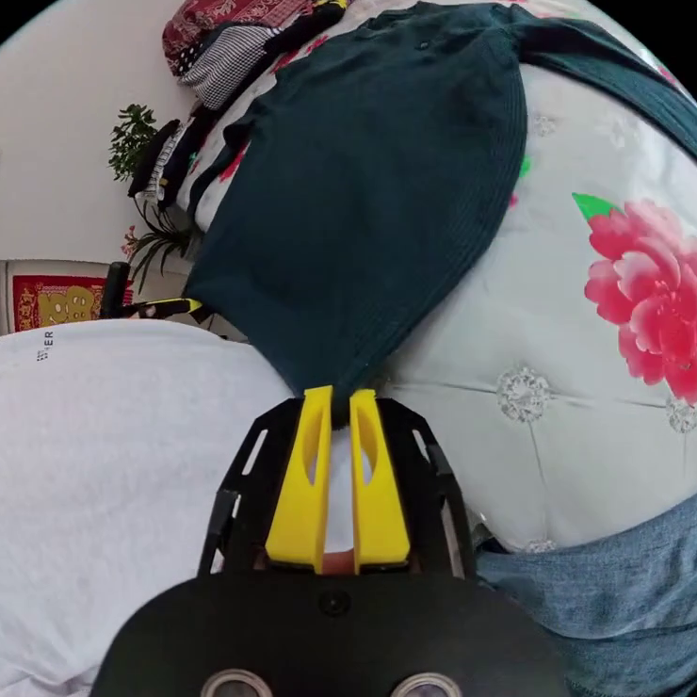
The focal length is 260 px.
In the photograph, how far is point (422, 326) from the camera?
18.4 cm

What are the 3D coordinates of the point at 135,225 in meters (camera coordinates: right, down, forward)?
(-1.252, -0.820, 1.211)

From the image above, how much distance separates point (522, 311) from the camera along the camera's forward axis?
14.6 cm

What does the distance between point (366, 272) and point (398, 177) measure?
0.295 ft

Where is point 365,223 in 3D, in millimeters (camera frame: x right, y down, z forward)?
(16, -108, 220)

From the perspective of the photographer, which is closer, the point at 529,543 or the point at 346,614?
the point at 346,614

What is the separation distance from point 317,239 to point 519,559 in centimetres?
31.1

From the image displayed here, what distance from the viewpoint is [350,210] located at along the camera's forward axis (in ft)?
0.762

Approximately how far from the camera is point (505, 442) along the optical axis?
0.451 ft

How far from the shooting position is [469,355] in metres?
0.161

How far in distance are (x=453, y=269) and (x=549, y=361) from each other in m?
0.084

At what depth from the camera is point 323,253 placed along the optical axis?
24.7 cm

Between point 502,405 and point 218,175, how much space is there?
2.354 feet

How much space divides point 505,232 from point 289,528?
0.668 feet

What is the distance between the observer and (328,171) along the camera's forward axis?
25.2 cm

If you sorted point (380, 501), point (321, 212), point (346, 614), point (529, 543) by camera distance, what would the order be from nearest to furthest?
point (346, 614)
point (380, 501)
point (529, 543)
point (321, 212)

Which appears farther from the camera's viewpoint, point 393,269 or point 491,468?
point 393,269

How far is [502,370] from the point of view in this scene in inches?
5.77

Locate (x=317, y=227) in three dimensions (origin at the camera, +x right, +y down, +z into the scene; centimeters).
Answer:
(-2.8, -12.2, 25.4)

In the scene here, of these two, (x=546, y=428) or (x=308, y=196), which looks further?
(x=308, y=196)

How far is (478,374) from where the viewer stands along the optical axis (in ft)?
0.510

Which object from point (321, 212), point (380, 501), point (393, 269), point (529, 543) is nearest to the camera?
point (380, 501)

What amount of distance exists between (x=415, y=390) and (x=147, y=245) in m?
1.857
